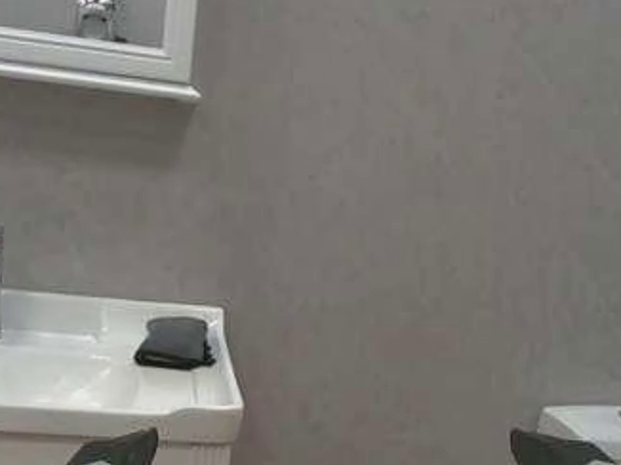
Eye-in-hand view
1. Estimate how far from the lens the spot at pixel 587,39 is.
Options: 0.40 meters | 1.40 meters | 0.75 meters
1.40 meters
2. Estimate the distance that separates the spot at pixel 587,39 and the spot at pixel 63,218.
Options: 1.01 meters | 0.68 meters | 2.24 meters | 1.50 meters
1.01 meters
3. Can you measure the spot at pixel 357,88 to the spot at pixel 305,178?
Options: 0.12 meters | 0.18 meters
0.18 meters
4. Depth to the spot at pixel 420,231, please.
Options: 1.39 meters | 9.55 meters | 5.02 meters | 2.64 meters
1.39 meters
5. Estimate how far from the lens the spot at pixel 357,88 is.
Options: 0.47 meters | 0.28 meters | 1.34 meters | 0.79 meters
1.34 meters
6. How far away from the viewer does the spot at pixel 231,313 sit?
Options: 0.70 meters | 1.35 meters
1.35 meters
